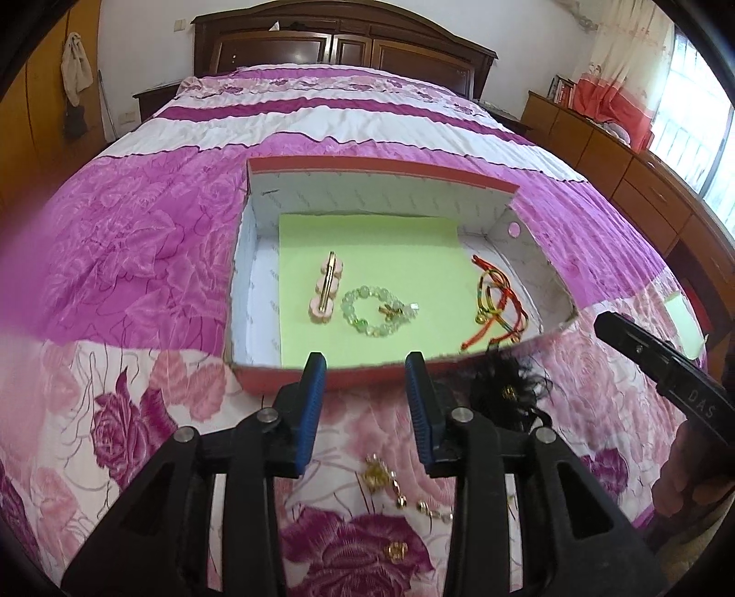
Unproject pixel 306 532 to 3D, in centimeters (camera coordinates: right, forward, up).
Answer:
(-3.2, 11.6, -13.7)

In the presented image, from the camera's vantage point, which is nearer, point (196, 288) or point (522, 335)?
point (196, 288)

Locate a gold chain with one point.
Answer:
(395, 489)

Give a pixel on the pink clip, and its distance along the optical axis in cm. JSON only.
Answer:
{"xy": [327, 294], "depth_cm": 21.9}

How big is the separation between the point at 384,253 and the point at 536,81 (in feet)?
8.34

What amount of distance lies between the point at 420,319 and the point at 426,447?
6.44 inches

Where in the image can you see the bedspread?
(115, 257)

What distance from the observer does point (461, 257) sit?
0.943 feet

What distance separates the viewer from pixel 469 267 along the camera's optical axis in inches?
11.01

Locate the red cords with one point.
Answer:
(499, 303)

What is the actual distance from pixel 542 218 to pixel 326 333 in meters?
0.40

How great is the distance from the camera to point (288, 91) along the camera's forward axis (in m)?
0.82

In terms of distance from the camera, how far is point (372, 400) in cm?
17.9

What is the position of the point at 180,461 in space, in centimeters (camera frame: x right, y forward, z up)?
(-4.8, 5.3, -4.4)

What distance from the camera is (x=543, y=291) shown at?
0.25 metres

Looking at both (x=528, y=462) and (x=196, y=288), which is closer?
(x=528, y=462)

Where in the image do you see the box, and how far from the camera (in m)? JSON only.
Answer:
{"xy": [264, 379], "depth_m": 0.145}

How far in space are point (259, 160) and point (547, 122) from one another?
7.586ft

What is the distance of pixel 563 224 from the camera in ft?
1.35

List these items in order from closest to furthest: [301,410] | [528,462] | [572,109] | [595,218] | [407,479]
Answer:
[528,462] < [301,410] < [407,479] < [595,218] < [572,109]

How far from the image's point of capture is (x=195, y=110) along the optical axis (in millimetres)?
632

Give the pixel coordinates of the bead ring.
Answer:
(375,310)

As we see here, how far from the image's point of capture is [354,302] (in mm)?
224
